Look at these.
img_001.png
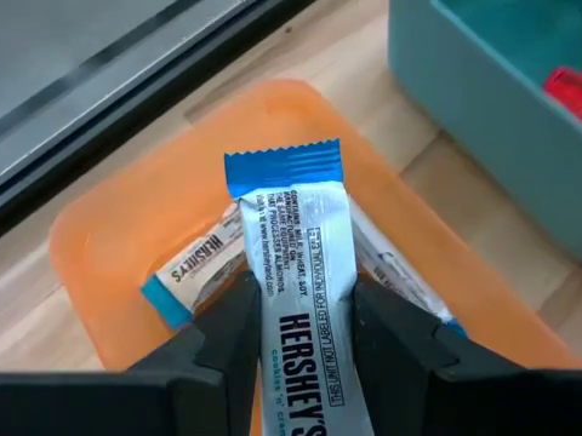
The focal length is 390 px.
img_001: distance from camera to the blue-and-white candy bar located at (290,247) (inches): 3.9
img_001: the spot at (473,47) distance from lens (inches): 6.3
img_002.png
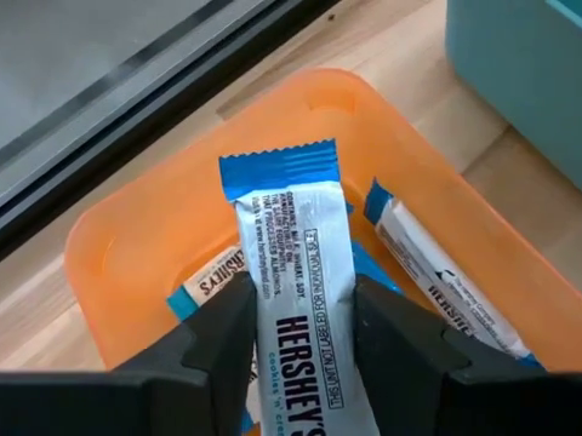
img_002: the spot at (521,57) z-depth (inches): 6.3
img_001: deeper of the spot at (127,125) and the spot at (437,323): spot at (127,125)
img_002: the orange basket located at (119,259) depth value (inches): 6.2
